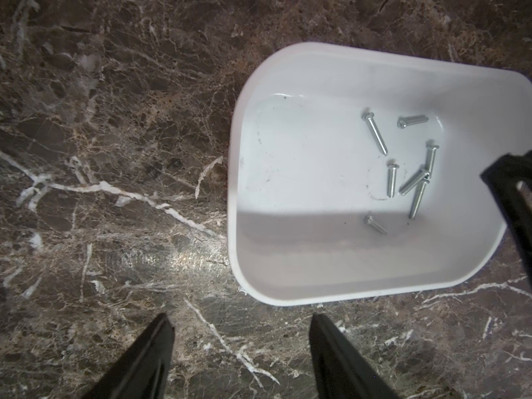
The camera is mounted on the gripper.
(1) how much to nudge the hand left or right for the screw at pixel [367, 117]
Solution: right: 115mm
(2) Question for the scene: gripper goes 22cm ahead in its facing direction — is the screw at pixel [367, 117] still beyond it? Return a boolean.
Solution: false
